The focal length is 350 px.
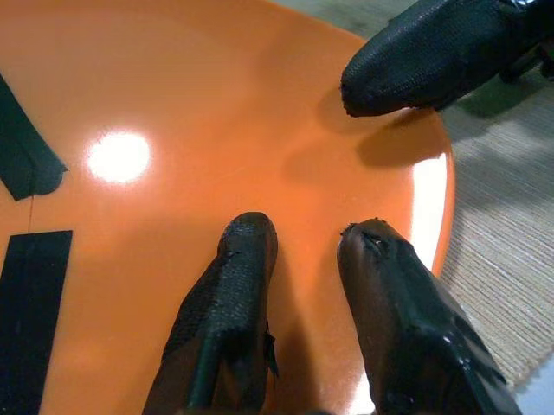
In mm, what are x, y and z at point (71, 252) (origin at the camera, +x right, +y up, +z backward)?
(-67, -15, -112)

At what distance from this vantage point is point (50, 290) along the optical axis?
0.346ft

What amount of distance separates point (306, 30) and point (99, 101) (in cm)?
9.6

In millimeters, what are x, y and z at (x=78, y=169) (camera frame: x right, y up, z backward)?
(-74, 14, -128)

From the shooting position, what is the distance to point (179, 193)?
0.123 meters

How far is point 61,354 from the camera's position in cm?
9.5

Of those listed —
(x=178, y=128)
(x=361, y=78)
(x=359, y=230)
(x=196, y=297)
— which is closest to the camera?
(x=196, y=297)

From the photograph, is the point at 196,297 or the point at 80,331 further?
the point at 80,331

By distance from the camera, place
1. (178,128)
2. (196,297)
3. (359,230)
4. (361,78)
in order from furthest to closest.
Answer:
(178,128) → (361,78) → (359,230) → (196,297)

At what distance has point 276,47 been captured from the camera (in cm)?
15.6

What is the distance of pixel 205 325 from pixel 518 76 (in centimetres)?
17.6

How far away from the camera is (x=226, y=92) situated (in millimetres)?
146

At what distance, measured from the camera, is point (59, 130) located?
0.137 metres

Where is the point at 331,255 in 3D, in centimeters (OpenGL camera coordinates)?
(1.6, -1.5, -10.7)

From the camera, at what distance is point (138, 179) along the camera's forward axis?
12.6cm

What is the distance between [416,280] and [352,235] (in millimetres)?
25

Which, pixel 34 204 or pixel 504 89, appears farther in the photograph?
pixel 504 89

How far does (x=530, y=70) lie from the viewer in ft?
0.527

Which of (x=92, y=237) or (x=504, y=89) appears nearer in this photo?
(x=92, y=237)

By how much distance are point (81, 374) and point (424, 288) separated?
88 mm

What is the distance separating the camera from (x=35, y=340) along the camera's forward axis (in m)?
0.097

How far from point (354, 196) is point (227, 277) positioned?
6.2 centimetres

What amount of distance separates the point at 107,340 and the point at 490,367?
0.092 meters
